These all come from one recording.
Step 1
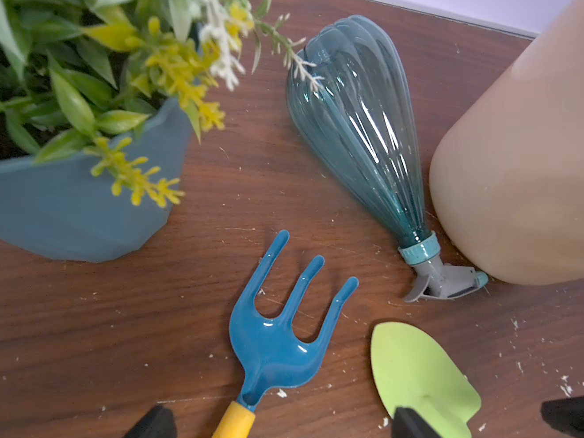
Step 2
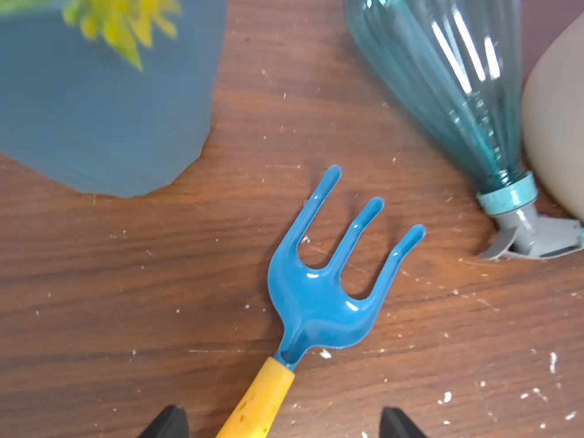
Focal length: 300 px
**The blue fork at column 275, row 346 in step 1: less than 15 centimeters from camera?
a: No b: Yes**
a: No

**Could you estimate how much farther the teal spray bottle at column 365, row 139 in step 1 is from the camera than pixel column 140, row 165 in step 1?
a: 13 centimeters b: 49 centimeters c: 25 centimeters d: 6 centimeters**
a: 13 centimeters

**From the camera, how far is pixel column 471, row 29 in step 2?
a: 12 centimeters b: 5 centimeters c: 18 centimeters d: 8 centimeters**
c: 18 centimeters

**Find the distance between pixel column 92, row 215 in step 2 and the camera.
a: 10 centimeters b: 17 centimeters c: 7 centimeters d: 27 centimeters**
b: 17 centimeters

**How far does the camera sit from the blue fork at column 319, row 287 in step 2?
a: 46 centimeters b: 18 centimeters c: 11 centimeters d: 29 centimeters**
b: 18 centimeters

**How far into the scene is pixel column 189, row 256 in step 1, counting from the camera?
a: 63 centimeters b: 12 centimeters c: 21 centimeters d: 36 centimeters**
c: 21 centimeters

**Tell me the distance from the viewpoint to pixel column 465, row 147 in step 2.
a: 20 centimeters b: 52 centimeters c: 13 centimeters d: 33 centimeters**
a: 20 centimeters

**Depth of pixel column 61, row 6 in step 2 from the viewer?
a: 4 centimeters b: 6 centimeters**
b: 6 centimeters

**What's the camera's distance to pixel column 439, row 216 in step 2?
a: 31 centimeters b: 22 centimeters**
b: 22 centimeters

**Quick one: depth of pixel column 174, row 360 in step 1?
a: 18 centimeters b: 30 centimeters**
a: 18 centimeters

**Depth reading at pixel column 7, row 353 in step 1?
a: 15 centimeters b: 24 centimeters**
a: 15 centimeters

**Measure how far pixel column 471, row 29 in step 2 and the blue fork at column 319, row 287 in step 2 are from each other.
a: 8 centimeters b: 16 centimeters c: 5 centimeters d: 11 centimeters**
b: 16 centimeters

